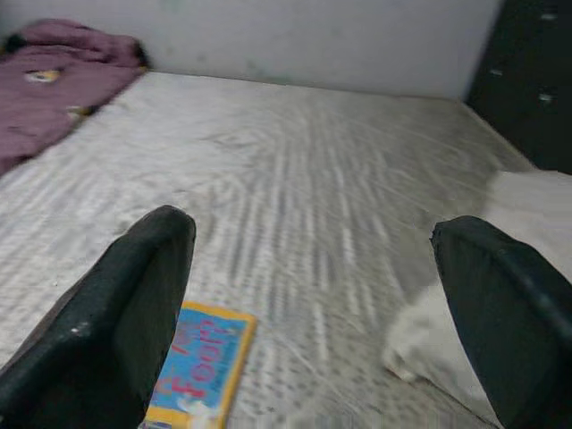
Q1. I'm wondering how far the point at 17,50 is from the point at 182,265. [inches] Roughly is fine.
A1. 61 inches

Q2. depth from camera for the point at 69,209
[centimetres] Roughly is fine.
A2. 67 centimetres

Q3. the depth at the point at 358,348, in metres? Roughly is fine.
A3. 0.48 metres

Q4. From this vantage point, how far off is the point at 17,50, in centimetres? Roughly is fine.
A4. 125 centimetres

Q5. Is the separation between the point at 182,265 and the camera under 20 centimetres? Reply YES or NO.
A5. YES

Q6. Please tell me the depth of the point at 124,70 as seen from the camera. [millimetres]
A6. 1229 millimetres

